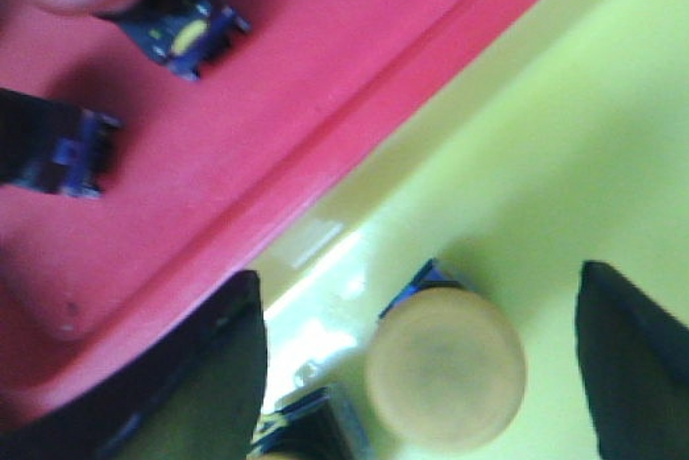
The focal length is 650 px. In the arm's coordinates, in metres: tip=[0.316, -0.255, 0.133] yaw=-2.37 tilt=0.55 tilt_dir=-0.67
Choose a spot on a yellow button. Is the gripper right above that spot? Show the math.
Yellow button: at (444, 369)
Where the gripper would land: (447, 302)
Offset right in the picture ≈ -0.002 m
Offset up in the picture ≈ -0.015 m
Picture right, in the arm's axes = (cos(yaw), sin(yaw)) = (cos(-2.37), sin(-2.37)) = (-0.717, -0.697)
Picture up, in the arm's axes = (-sin(yaw), cos(yaw)) = (0.697, -0.717)
Move = offset right × picture right + offset up × picture up = -0.002 × (-0.717, -0.697) + (-0.015) × (0.697, -0.717) = (-0.009, 0.012) m
Target = tip + move = (0.316, -0.255) + (-0.009, 0.012) = (0.307, -0.243) m
Distance to move = √((-0.009)² + 0.012²) = 0.015 m
Lined up (within 0.02 m)? 0.015 < 0.02, so yes
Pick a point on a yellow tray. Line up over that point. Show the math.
Yellow tray: at (659, 128)
Where the gripper would land: (447, 302)
Offset right in the picture ≈ 0.072 m
Offset up in the picture ≈ 0.054 m
Picture right, in the arm's axes = (cos(yaw), sin(yaw)) = (cos(-2.37), sin(-2.37)) = (-0.717, -0.697)
Picture up, in the arm's axes = (-sin(yaw), cos(yaw)) = (0.697, -0.717)
Move = offset right × picture right + offset up × picture up = 0.072 × (-0.717, -0.697) + 0.054 × (0.697, -0.717) = (-0.014, -0.089) m
Target = tip + move = (0.316, -0.255) + (-0.014, -0.089) = (0.302, -0.344) m
Distance to move = √((-0.014)² + (-0.089)²) = 0.090 m
Lined up before moving (within 0.02 m)? 0.090 ≥ 0.02, so no
